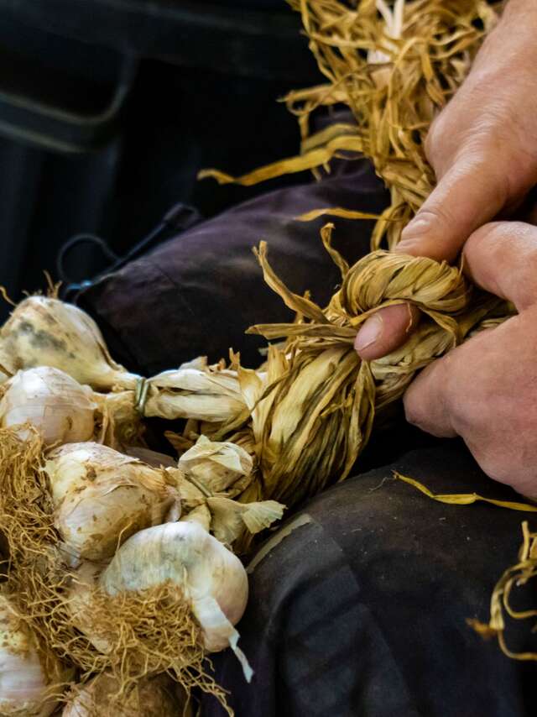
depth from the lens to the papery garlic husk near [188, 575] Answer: 48.4 cm
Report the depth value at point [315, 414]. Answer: 55.8 cm
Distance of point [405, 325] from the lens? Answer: 54.6 cm
